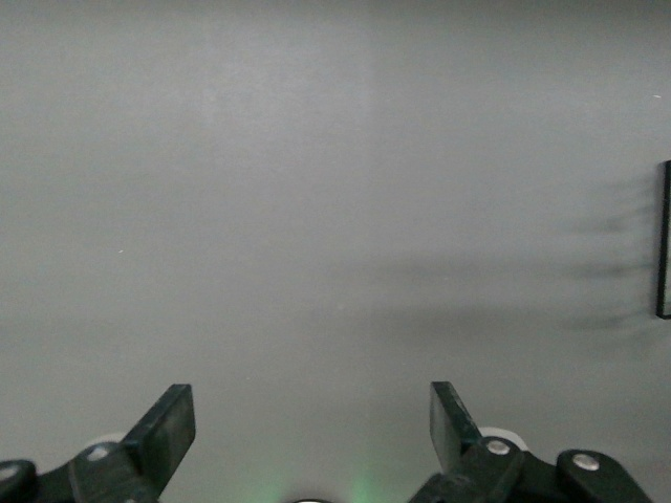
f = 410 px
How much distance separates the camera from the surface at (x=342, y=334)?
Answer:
approx. 60 centimetres
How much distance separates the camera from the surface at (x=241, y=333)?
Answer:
approx. 61 centimetres
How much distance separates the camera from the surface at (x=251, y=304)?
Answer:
approx. 59 centimetres
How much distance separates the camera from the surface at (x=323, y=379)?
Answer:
approx. 62 centimetres
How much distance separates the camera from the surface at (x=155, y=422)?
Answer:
approx. 12 centimetres
